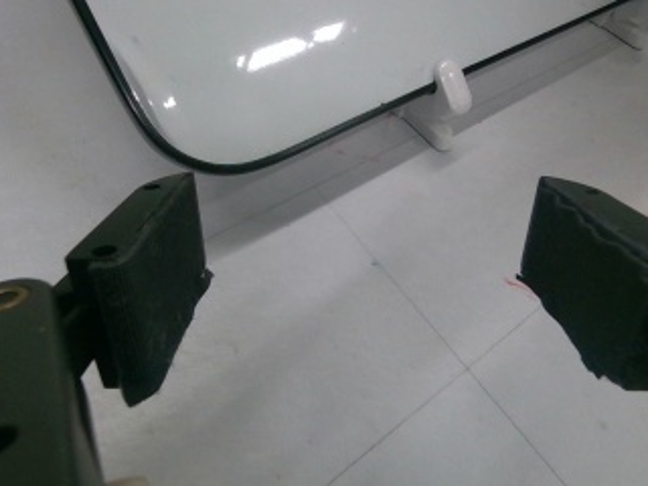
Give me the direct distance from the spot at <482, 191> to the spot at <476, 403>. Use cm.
9.3cm
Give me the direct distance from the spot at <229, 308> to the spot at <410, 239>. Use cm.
7.5cm
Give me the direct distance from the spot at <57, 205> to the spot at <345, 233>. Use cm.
10.9cm
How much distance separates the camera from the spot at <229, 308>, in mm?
153mm
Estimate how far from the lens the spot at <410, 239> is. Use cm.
17.5cm
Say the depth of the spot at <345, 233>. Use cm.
17.4cm
